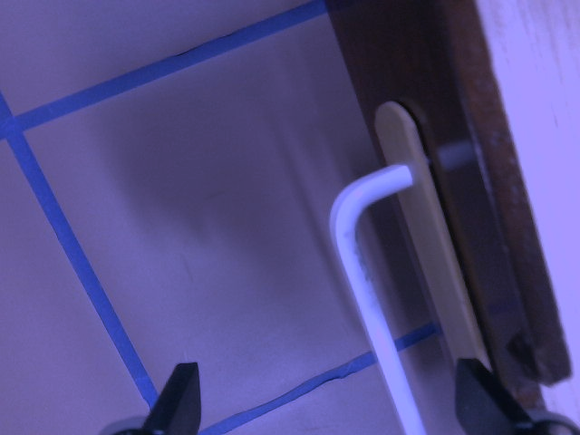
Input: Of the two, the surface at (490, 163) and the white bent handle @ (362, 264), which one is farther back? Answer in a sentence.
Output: I think the white bent handle @ (362, 264).
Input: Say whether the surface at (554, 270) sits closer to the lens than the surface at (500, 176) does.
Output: nope
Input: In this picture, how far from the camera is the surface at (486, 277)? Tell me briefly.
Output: Around 12.3cm.
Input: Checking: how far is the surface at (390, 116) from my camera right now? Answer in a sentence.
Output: It's roughly 14.0cm from the lens.
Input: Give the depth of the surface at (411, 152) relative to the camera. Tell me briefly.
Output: About 13.4cm from the camera.
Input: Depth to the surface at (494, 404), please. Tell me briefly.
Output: Looks like 11.6cm.
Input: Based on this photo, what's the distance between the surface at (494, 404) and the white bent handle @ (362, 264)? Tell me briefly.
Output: roughly 5.5cm
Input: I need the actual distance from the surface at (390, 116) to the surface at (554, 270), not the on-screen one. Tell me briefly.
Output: Approximately 10.9cm.
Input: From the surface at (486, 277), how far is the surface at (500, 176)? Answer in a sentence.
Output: I get 3.6cm.
